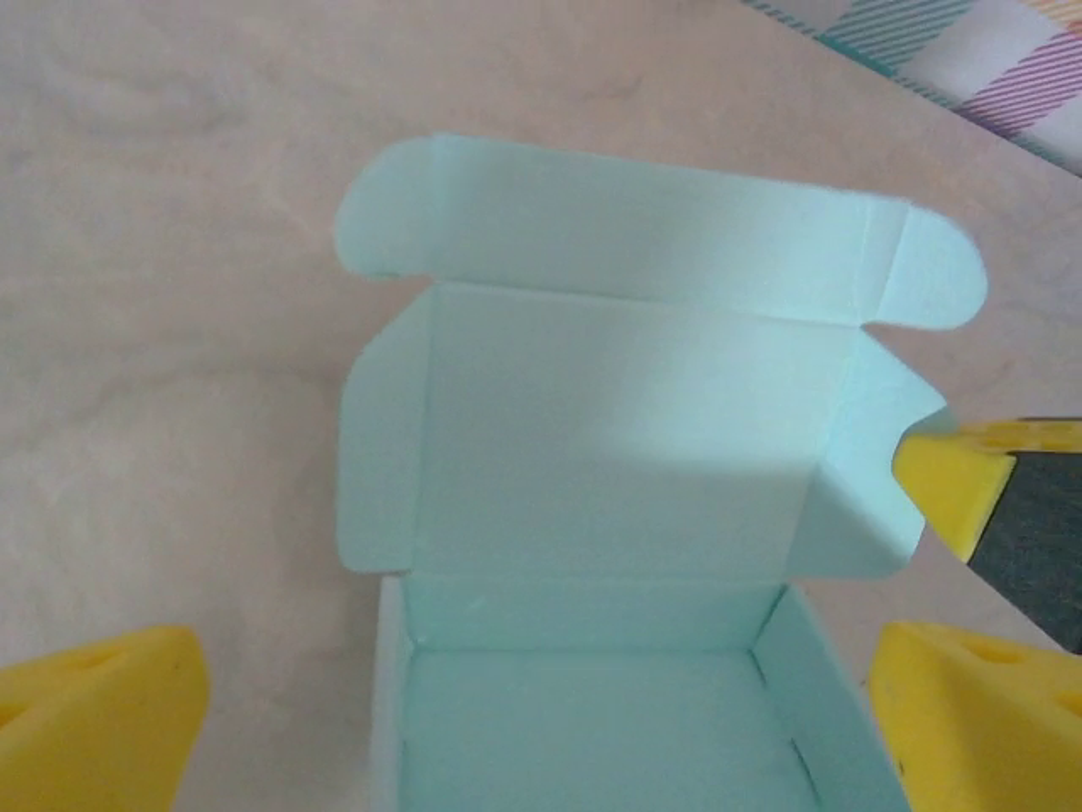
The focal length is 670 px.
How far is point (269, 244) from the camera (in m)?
0.274
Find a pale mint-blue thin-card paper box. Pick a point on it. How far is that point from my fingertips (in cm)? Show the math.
Where the fingertips would meet: pixel (537, 659), depth ≈ 9.3 cm
Pale mint-blue thin-card paper box: pixel (633, 418), depth ≈ 20.8 cm
Ahead = object depth - fingertip depth = 20.8 - 9.3 = 11.5 cm
Right of the fingertips ≈ 3.1 cm
Down from the fingertips ≈ -3.2 cm
Distance = √(ahead² + right² + down²) = √(11.5² + 3.1² + (-3.2)²) = 12.3 cm
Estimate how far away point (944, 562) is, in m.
0.397
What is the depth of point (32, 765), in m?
0.063
